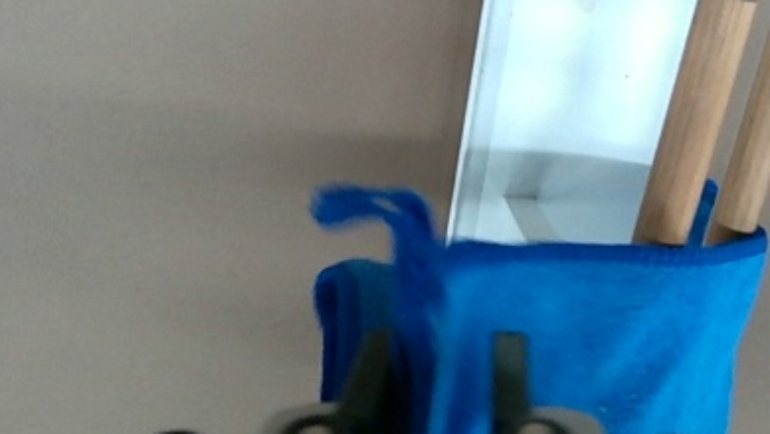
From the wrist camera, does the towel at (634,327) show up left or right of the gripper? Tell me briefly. For the towel at (634,327), it's right.
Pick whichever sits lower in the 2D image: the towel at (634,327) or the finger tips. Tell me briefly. In the 2D image, the finger tips appear lower than the towel at (634,327).
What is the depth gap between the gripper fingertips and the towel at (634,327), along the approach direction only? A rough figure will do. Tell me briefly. About 19 mm.
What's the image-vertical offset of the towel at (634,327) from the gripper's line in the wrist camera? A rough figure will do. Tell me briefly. The towel at (634,327) is 11 mm up.
